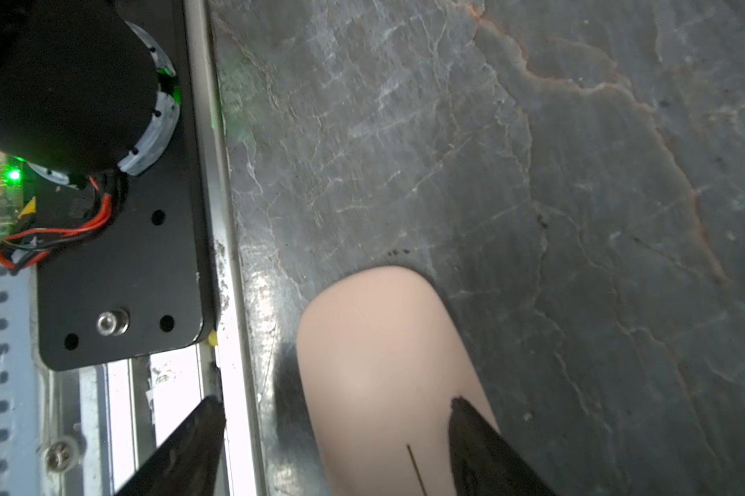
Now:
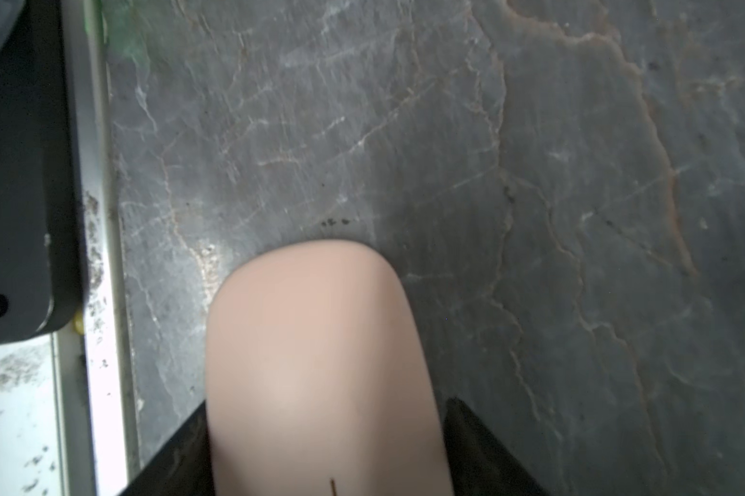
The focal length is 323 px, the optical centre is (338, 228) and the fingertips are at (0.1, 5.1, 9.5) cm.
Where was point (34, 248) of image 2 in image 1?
[189, 282]
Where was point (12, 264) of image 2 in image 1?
[175, 294]
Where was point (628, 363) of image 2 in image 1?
[668, 363]
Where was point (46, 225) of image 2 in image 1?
[196, 266]
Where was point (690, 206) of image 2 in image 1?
[714, 220]
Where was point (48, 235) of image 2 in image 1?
[198, 272]
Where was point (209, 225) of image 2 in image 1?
[303, 260]
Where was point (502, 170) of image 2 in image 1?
[534, 201]
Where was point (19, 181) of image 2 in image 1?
[178, 236]
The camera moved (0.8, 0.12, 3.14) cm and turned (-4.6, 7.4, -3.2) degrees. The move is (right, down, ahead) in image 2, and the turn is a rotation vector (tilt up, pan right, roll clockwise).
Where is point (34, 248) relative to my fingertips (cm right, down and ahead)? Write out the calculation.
Match in image 1: (189, 282)
Lens distortion: small
With the camera's turn undone = (189, 282) rotated by (4.6, -7.4, 3.2) degrees = (134, 248)
Disparity in x = 134 - 34 = 100 px
Pixels from centre = 134 - 338 = -204 px
Depth = (focal length * move right - pixels from centre * move ahead) / disparity = (323 * 0.8 - (-204) * 3.14) / 100 = (258.4 - (-640.56)) / 100 = 898.96 / 100 = 9.0 cm
Right of the camera = (x - centre x) * depth / focal length = (34 - 338) * 9.0 / 323 = -8.5 cm
Down from the camera = (y - centre y) * depth / focal length = (248 - 228) * 9.0 / 323 = 0.6 cm
From the fingertips = (right, down, depth) - fingertips = (-8.5, 0.6, 9.0) - (0.1, 5.1, 9.5) = (-8.6, -4.5, -0.5) cm
Is that point where the fingertips would close? no
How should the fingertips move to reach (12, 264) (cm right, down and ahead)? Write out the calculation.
Match in image 1: (175, 294)
Lens distortion: small
With the camera's turn undone = (175, 294) rotated by (4.6, -7.4, 3.2) degrees = (118, 260)
Disparity in x = 118 - 12 = 106 px
Pixels from centre = 118 - 338 = -220 px
Depth = (focal length * move right - pixels from centre * move ahead) / disparity = (323 * 0.8 - (-220) * 3.14) / 106 = (258.4 - (-690.8)) / 106 = 949.2 / 106 = 9.0 cm
Right of the camera = (x - centre x) * depth / focal length = (12 - 338) * 9.0 / 323 = -9.1 cm
Down from the camera = (y - centre y) * depth / focal length = (264 - 228) * 9.0 / 323 = 1.0 cm
From the fingertips = (right, down, depth) - fingertips = (-9.1, 1.0, 9.0) - (0.1, 5.1, 9.5) = (-9.2, -4.1, -0.5) cm
Is that point where the fingertips would close? no
